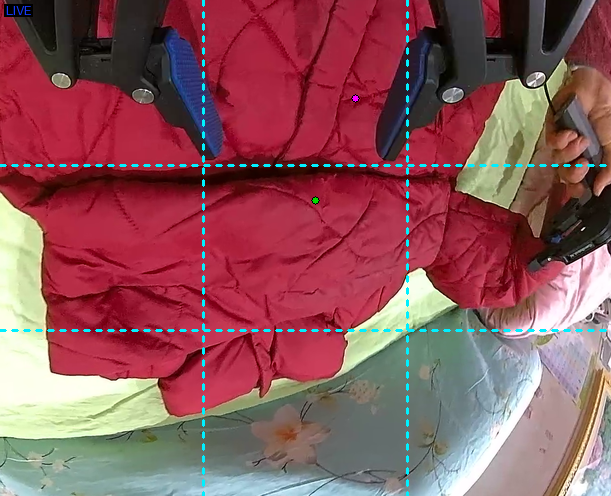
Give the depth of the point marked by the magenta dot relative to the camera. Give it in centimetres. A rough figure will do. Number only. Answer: 22
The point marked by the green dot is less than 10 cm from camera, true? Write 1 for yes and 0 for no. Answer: 0
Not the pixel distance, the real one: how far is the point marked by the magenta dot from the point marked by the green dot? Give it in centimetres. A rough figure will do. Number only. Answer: 9
